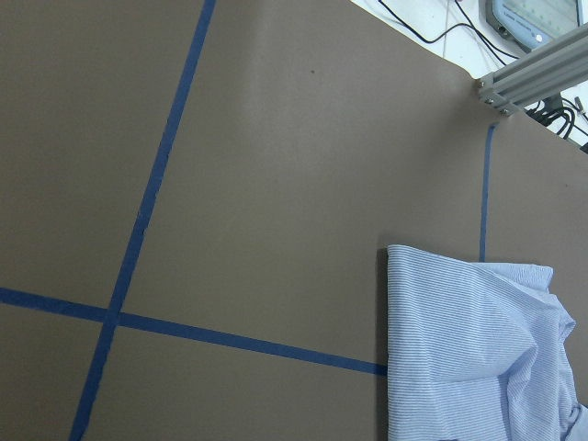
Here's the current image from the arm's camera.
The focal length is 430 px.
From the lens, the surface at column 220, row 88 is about 396 mm away.
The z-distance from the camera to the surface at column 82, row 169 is 325 mm.
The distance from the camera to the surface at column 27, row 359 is 287 mm.
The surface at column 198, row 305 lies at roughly 349 mm from the camera.
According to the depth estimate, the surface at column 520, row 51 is 849 mm from the camera.
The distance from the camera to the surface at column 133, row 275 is 329 mm.
